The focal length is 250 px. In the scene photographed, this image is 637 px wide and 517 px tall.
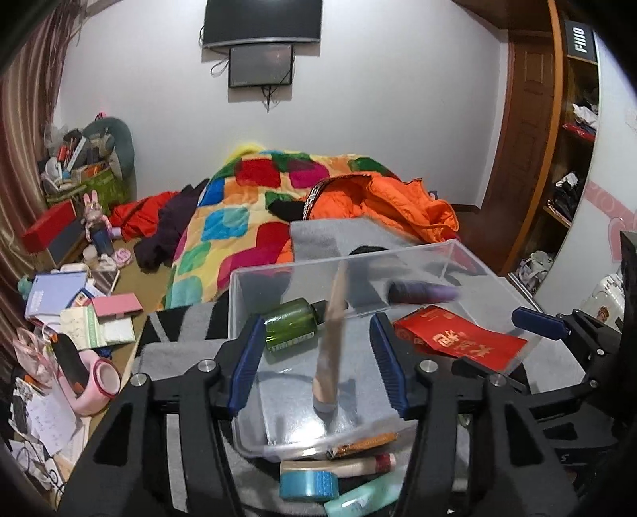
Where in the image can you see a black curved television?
(262, 20)

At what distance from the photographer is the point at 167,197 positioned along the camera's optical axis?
36.93 inches

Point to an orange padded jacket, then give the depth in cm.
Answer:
(398, 203), 49.5 cm

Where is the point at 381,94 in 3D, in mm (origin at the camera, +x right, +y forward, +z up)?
(440, 1413, 1153)

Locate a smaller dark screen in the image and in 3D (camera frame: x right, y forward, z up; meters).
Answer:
(261,66), at (-0.349, 1.120, 1.157)

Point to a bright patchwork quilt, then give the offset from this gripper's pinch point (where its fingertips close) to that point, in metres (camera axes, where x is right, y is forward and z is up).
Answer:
[247, 207], offset (-0.203, 0.536, 0.176)

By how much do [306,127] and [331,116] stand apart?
0.19 meters

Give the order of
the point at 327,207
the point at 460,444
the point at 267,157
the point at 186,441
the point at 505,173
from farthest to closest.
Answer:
1. the point at 505,173
2. the point at 267,157
3. the point at 327,207
4. the point at 460,444
5. the point at 186,441

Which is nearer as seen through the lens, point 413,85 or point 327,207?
point 327,207

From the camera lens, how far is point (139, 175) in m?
1.38

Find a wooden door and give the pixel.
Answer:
(522,151)

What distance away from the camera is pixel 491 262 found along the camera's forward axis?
60.07 inches

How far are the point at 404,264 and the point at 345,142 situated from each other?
1588 millimetres

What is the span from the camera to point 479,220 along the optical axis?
2.05 meters

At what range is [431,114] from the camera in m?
1.54

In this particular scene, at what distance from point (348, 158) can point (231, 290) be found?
89.2cm

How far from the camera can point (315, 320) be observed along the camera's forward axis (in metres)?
0.23

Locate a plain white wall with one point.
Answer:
(378, 119)

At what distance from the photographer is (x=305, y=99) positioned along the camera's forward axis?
1370mm

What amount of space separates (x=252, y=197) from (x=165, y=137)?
4.014ft

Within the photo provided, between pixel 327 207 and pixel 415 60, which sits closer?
pixel 327 207

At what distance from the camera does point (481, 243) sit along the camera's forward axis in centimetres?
174.6

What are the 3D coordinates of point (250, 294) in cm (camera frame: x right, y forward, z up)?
(-6.6, 22.7, -3.6)
